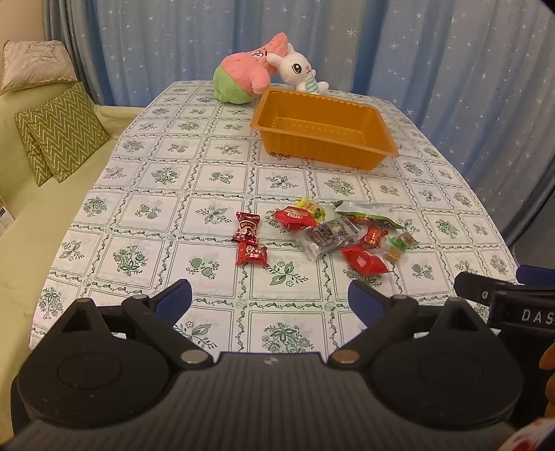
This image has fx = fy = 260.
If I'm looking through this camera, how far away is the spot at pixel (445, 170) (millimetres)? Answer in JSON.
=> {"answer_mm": 521}
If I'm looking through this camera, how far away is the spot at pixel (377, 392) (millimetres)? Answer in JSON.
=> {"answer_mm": 46}
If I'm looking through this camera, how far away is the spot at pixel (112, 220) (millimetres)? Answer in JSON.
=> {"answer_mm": 334}
